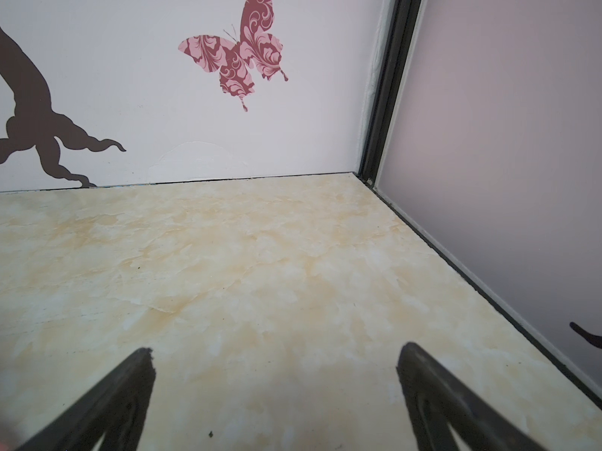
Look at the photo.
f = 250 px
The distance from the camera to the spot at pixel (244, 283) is 27.1 centimetres.
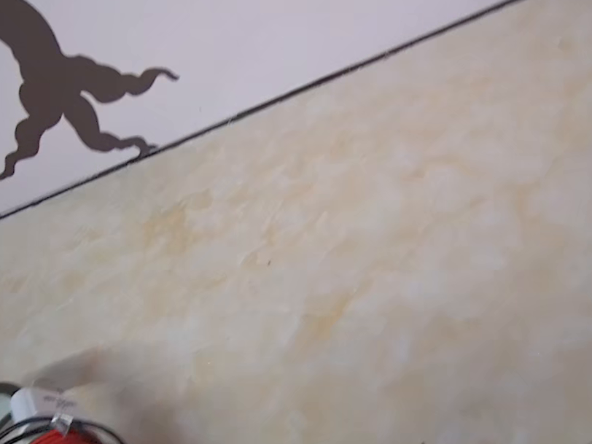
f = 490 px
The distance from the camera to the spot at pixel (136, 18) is 52.7 centimetres.
